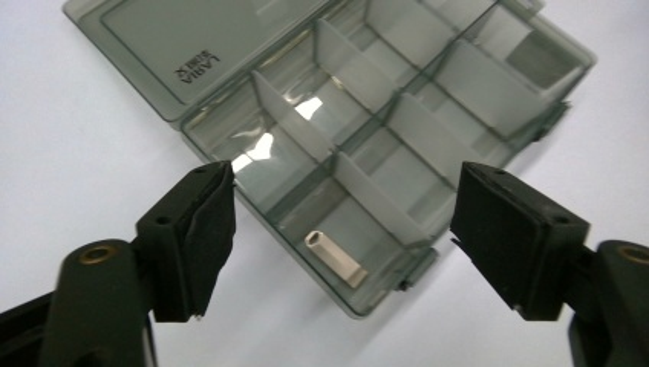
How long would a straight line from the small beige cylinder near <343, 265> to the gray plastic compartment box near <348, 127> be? 3.4in
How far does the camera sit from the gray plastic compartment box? 8.4in
